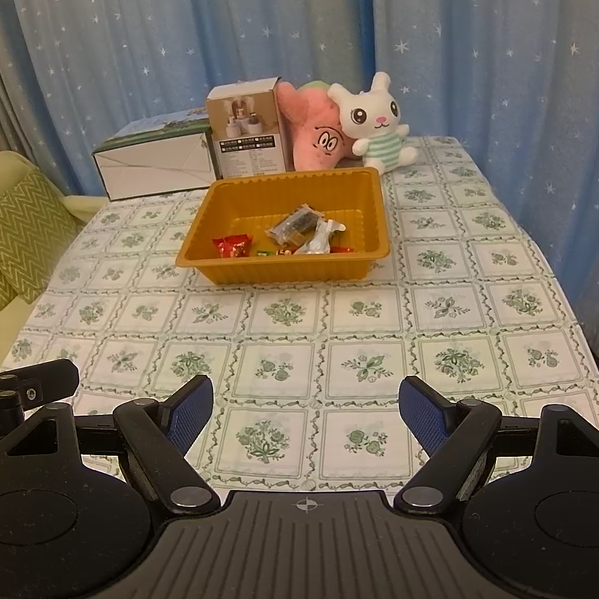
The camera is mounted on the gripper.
width (the orange tray at (252, 204)) ... 0.269 m
the green cushion at (23, 231) ↔ the orange tray at (252, 204) distance ... 1.012 m
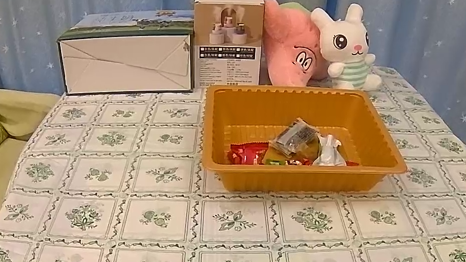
the white rabbit plush at (342, 38) ↔ the orange tray at (240, 113) distance ... 0.262 m
